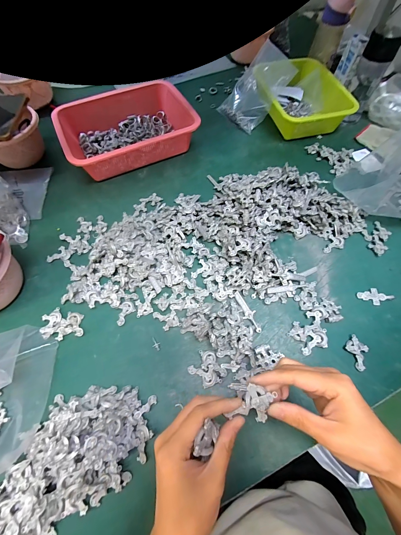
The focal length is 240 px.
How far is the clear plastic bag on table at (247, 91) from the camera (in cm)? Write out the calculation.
Edge pixels: (284, 54), (234, 123)
Actual size ~ 22.3 cm
Size in pixels = sqrt((284 - 234)**2 + (123 - 54)**2) = 85 px
Depth = focal length * actual size / size in pixels = 240 * 22.3 / 85 = 63.0 cm
